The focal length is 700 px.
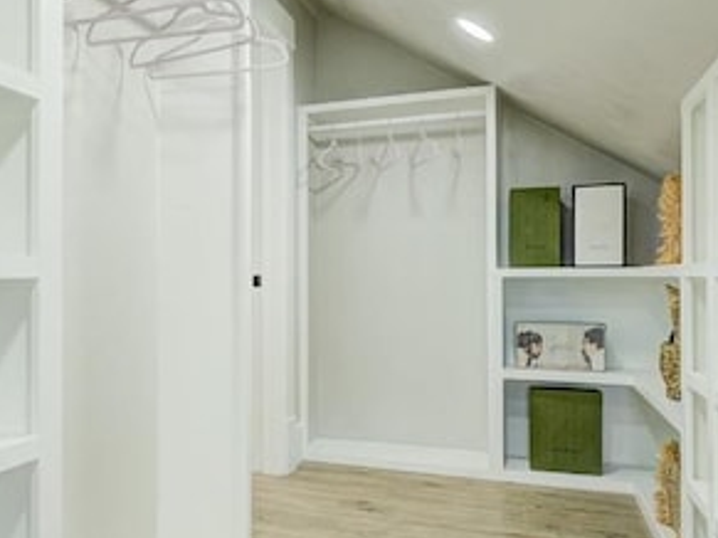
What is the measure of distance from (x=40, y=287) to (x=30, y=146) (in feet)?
0.80

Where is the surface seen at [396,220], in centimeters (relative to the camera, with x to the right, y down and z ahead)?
(17, -25, 385)

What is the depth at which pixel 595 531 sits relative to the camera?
9.09 ft

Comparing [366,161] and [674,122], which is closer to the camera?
[674,122]

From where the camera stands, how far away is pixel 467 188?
376 cm

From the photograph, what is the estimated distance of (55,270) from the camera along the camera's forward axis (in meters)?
1.19

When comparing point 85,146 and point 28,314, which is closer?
point 28,314

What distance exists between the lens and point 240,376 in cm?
210

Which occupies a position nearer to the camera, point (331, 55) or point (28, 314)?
point (28, 314)

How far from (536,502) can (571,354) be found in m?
0.79

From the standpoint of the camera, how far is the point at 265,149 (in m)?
3.47

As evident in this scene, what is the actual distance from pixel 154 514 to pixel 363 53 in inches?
107

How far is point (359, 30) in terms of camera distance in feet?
12.9

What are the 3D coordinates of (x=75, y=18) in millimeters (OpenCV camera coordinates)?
(-792, -693, 1852)

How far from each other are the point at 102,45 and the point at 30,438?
3.88 ft

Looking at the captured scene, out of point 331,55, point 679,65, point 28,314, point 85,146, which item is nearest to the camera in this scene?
point 28,314

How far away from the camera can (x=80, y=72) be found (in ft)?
6.03

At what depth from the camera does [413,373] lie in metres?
3.82

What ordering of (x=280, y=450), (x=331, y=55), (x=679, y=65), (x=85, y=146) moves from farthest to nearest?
1. (x=331, y=55)
2. (x=280, y=450)
3. (x=679, y=65)
4. (x=85, y=146)

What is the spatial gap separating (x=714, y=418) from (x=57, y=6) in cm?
176

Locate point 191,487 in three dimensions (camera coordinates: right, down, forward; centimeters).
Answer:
(-55, 70, 216)

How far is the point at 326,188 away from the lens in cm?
395

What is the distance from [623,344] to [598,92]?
4.51ft
